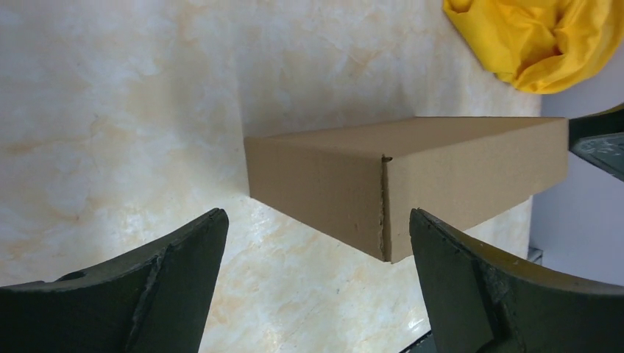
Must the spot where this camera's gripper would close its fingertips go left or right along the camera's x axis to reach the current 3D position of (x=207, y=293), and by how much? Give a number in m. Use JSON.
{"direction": "left", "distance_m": 0.043}

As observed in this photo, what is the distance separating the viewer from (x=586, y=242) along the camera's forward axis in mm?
745

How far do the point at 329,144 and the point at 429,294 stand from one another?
12.1 centimetres

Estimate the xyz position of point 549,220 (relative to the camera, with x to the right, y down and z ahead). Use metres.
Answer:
(0.590, 0.113, 0.799)

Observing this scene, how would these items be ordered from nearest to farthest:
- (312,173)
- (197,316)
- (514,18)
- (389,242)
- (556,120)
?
(197,316) → (389,242) → (312,173) → (556,120) → (514,18)

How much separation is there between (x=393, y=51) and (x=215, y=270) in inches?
14.53

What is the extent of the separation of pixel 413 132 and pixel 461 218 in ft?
0.30

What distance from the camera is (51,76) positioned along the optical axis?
0.22m

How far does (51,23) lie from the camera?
0.22m

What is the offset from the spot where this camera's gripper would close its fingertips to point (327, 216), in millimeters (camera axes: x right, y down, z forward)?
(7, 8, 67)

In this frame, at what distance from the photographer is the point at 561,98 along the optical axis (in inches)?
28.61

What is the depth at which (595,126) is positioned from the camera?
0.36 m

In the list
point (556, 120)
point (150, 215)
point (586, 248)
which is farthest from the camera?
point (586, 248)

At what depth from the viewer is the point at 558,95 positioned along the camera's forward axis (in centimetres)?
72.8

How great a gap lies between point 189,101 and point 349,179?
170 mm

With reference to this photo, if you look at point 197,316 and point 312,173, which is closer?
point 197,316

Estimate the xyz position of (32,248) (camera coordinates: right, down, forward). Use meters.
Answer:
(-0.207, 0.053, 0.229)

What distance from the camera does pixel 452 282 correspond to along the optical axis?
0.329ft

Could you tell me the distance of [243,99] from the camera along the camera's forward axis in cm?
30.4

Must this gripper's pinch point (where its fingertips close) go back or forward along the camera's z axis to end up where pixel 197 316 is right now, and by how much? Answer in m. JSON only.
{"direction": "back", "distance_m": 0.037}

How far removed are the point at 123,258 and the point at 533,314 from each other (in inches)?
3.95

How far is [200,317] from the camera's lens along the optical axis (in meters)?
0.12

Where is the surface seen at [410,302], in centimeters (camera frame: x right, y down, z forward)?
(15.1, 20.5, 51.4)

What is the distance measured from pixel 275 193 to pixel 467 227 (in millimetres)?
153

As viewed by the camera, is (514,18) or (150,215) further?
(514,18)

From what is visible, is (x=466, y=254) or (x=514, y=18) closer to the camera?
(x=466, y=254)

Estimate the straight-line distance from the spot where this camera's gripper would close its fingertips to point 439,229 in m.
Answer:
0.06
